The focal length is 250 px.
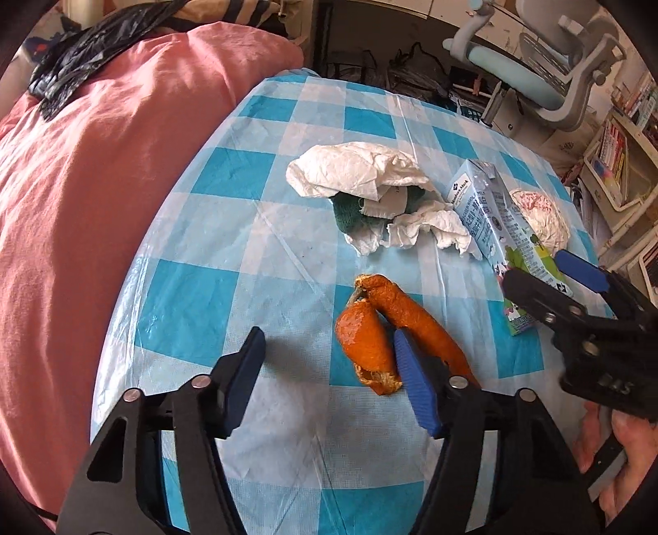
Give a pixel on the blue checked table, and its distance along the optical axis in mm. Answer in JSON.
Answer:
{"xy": [247, 231], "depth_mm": 155}

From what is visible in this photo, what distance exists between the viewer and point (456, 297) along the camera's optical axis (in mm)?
150

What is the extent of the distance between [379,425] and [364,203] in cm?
12.4

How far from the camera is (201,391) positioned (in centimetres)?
6.7

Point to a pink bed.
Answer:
[82,206]

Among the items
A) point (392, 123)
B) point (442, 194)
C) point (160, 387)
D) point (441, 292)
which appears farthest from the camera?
point (392, 123)

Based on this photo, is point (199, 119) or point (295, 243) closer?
point (295, 243)

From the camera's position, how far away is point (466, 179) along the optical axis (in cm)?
15.1

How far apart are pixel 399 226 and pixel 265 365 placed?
116 mm

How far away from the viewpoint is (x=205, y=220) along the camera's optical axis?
0.154 metres

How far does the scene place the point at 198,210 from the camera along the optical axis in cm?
15.7

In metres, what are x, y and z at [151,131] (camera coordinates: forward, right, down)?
(0.165, -0.160, -0.124)

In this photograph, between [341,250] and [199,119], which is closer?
[341,250]

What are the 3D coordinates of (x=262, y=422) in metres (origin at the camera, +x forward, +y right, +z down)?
(0.102, -0.031, 0.074)

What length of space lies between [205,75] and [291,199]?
0.799 feet

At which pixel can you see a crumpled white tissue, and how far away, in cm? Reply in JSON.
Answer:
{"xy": [362, 173], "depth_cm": 13.8}

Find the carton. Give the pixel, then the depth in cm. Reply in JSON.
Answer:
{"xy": [490, 214], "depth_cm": 14.0}

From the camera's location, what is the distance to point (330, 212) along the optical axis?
0.170m

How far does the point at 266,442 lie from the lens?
3.83 inches

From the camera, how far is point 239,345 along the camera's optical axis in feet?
0.393

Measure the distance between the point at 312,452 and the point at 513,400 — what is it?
9.1 centimetres

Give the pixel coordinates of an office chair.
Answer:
[535, 62]
